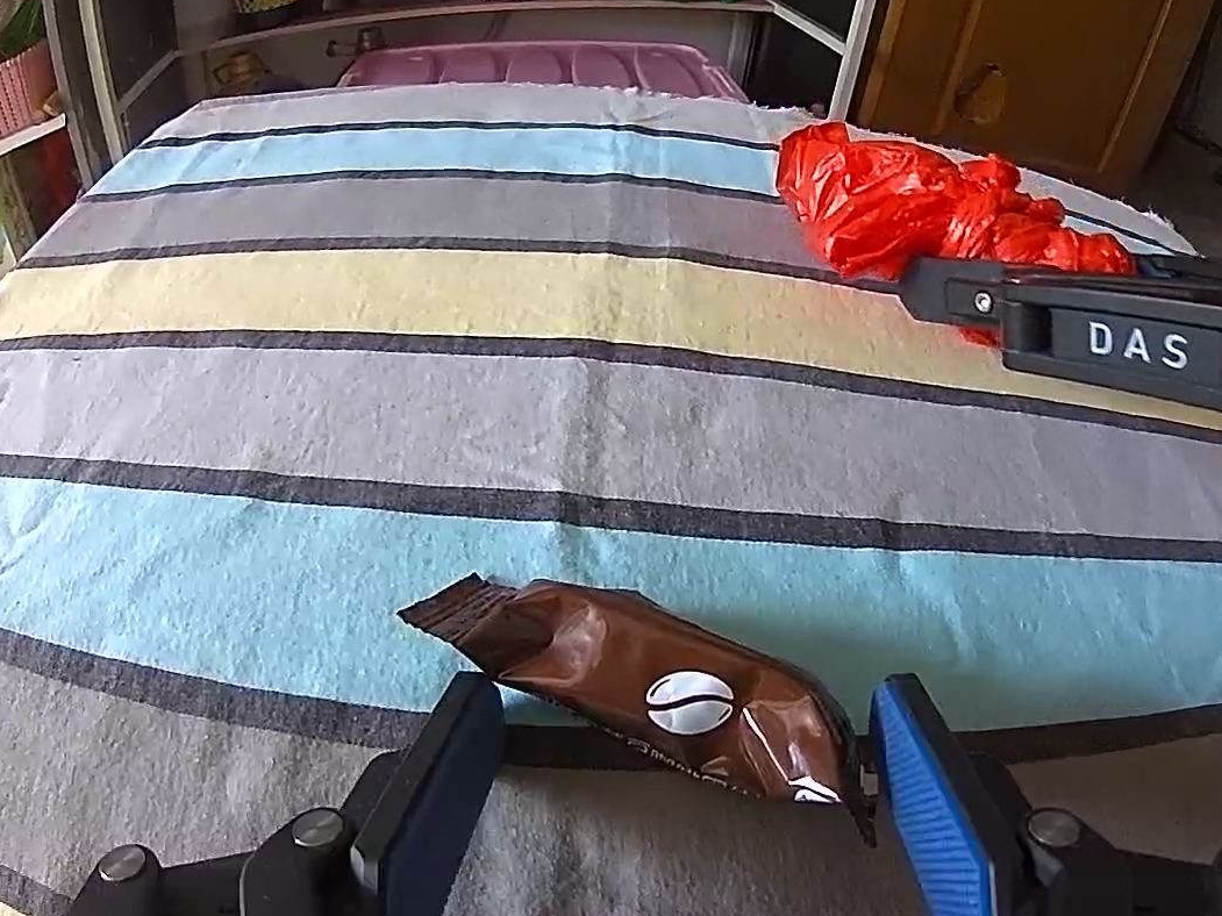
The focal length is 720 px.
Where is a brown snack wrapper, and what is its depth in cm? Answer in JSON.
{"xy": [722, 711], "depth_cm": 10.9}
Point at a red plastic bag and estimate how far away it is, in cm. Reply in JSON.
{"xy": [884, 202], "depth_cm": 18.7}
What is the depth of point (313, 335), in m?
0.172
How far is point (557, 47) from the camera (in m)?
0.881
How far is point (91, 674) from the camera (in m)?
0.104
